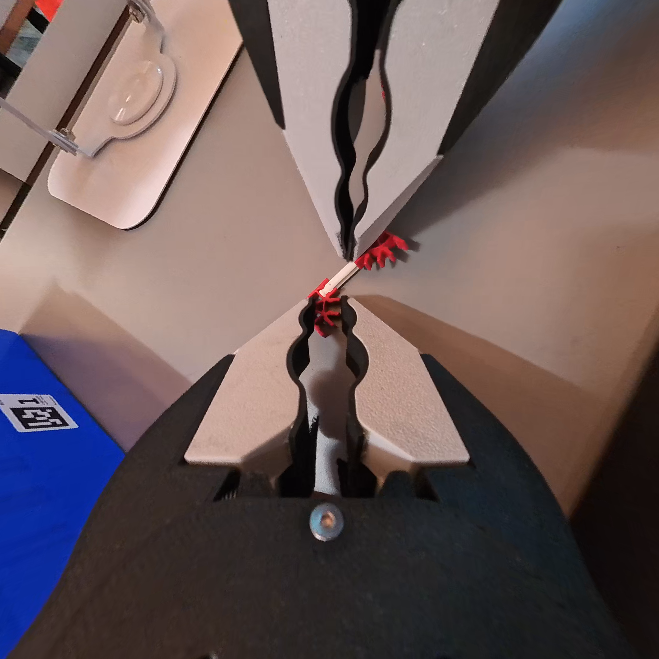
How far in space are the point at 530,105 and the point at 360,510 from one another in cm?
20.0

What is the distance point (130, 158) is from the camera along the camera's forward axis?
0.783 feet

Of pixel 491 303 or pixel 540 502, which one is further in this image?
pixel 491 303

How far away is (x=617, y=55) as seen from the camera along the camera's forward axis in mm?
133

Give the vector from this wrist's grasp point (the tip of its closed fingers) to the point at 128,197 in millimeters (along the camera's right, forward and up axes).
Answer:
(-167, 78, 94)

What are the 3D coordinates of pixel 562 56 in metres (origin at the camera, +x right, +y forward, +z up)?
(0.119, 0.142, 0.140)

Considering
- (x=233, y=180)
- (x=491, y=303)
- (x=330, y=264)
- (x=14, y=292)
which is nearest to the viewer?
(x=491, y=303)

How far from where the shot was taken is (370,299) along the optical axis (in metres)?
0.150

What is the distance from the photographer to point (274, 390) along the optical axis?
8.0cm

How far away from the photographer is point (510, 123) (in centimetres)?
14.4

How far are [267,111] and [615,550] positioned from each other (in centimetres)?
29.4

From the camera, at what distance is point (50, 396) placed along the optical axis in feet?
0.627

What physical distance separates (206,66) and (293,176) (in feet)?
0.490

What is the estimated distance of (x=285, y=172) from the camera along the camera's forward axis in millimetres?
186

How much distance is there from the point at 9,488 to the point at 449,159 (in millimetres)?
262

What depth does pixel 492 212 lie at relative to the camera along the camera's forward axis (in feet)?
0.454

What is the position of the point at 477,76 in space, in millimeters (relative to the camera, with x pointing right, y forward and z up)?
(42, 78, 71)

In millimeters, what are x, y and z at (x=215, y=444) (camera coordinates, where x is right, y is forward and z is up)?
(-27, 66, -27)

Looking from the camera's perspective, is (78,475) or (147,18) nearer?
(78,475)

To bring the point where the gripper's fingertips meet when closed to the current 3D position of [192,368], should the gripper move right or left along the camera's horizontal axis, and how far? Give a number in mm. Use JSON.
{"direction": "left", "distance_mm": 89}

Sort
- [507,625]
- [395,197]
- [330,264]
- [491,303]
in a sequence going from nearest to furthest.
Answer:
[507,625] < [395,197] < [491,303] < [330,264]

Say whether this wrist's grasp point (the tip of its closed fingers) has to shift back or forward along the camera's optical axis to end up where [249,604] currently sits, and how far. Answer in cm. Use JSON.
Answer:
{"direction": "back", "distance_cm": 11.1}

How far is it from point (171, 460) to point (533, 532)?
0.075 m

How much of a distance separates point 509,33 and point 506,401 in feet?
0.402

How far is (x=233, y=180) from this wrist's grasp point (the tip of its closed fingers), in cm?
12.5

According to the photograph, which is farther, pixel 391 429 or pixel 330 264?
pixel 330 264

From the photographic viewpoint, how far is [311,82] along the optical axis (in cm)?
8.9
